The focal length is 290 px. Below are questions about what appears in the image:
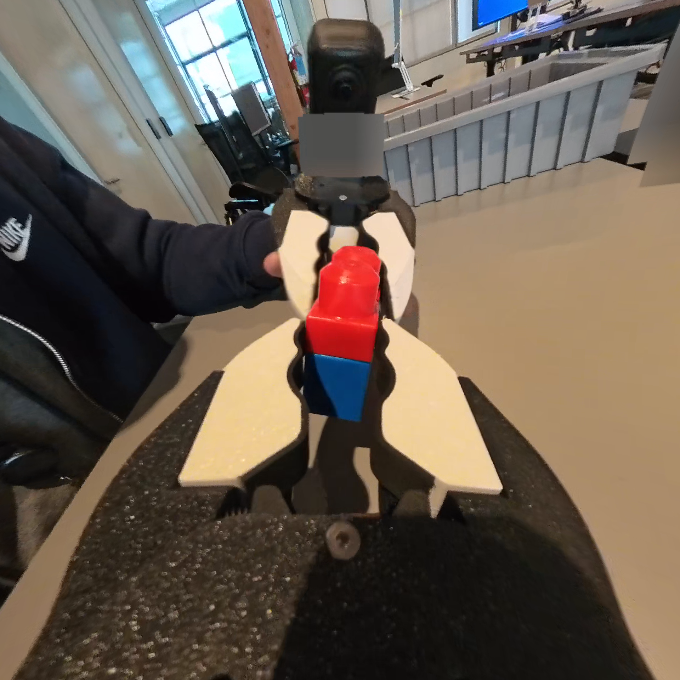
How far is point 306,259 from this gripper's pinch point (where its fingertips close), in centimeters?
5.2

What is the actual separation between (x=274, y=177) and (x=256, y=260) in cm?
31.7

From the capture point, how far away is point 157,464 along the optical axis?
65 mm

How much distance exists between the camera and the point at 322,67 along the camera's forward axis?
16.4 cm

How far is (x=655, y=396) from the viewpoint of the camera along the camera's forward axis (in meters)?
0.157

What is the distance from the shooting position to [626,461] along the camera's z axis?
0.461 feet

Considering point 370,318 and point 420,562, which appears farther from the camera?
point 370,318

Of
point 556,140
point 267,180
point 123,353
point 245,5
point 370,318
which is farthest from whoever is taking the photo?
point 245,5

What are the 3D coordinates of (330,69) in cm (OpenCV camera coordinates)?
(-0.5, -15.6, 16.5)

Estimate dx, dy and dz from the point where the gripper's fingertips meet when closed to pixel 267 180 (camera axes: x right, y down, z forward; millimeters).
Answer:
(-138, -295, 398)

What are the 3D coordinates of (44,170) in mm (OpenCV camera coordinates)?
(-323, -186, 312)

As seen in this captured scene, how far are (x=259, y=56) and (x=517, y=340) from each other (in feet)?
21.550

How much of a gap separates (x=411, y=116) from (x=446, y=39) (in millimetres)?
6464

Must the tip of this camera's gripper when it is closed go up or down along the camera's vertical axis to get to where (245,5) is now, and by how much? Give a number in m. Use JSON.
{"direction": "up", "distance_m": 2.386}

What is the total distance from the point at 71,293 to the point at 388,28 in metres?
6.863

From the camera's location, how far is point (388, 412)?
8.1 centimetres

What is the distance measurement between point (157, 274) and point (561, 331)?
0.453 meters

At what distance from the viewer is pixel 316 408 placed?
15.2cm

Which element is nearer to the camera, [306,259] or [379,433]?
[379,433]

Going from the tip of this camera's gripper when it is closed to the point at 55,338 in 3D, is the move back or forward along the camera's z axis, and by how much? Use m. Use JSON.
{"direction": "forward", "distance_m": 0.118}

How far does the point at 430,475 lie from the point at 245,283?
0.344 meters

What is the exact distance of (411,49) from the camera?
4.921 meters

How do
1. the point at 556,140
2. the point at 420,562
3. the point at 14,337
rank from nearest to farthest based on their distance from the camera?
the point at 420,562 < the point at 14,337 < the point at 556,140

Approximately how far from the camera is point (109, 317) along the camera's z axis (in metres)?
0.312

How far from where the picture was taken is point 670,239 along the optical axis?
239 millimetres

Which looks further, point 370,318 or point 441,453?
point 370,318

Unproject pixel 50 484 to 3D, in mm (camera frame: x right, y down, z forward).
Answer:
(-241, 120, 237)
